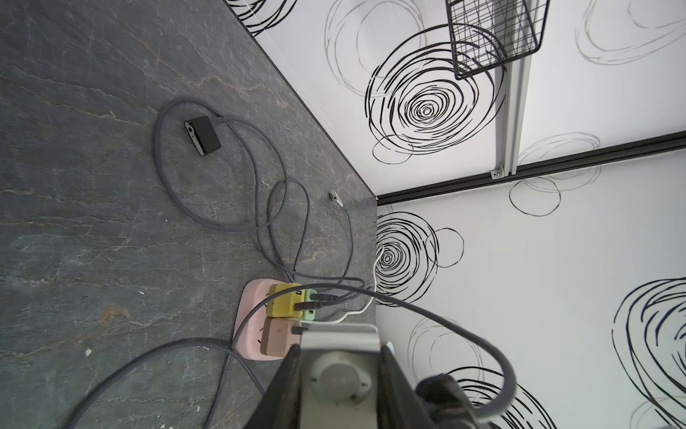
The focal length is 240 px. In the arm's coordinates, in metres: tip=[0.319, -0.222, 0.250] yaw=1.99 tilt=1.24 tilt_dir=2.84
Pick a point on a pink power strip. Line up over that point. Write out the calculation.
Pink power strip: pixel (253, 326)
Going straight down, the gripper lands at: (86, 328)
Offset right in the picture: about 0.150 m
Offset up in the picture: about -0.008 m
Picture right, in the arm's axes = (cos(yaw), sin(yaw)) = (cos(1.99), sin(1.99)) = (-0.407, 0.913)
Picture up, in the arm's axes = (-sin(yaw), cos(yaw)) = (-0.913, -0.407)
Move = offset right * picture right + offset up * picture up = 0.150 * (-0.407, 0.913) + (-0.008) * (-0.913, -0.407) = (-0.054, 0.140) m
New position = tip + move = (0.319, -0.222) + (-0.054, 0.140) = (0.265, -0.082) m
Length of the move = sqrt((-0.054)^2 + 0.140^2) = 0.150 m
Already lined up (within 0.02 m)? 0.150 >= 0.02, so no
